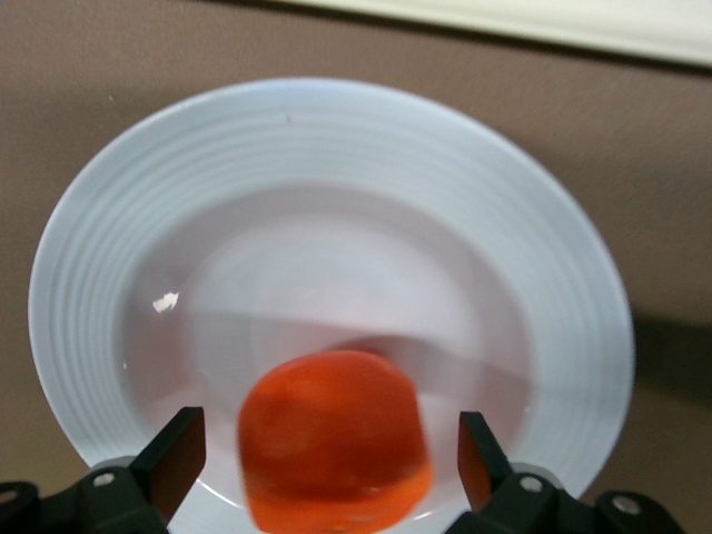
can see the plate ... Yes.
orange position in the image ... (334, 439)
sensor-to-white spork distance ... White spork not visible.
